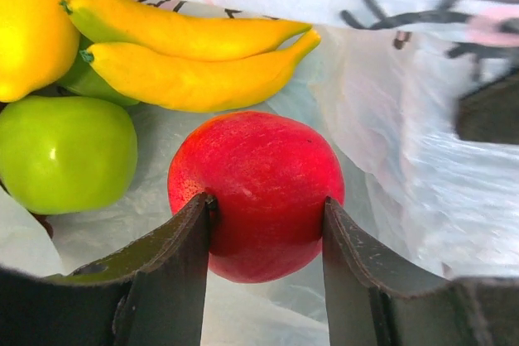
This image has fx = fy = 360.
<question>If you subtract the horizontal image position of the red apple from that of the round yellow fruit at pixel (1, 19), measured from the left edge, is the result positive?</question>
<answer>no</answer>
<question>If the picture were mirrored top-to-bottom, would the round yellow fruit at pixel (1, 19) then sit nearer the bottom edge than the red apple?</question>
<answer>yes</answer>
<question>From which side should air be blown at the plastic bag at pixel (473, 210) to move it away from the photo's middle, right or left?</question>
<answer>left</answer>
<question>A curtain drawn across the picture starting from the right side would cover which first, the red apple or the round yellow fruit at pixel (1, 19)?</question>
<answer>the red apple</answer>
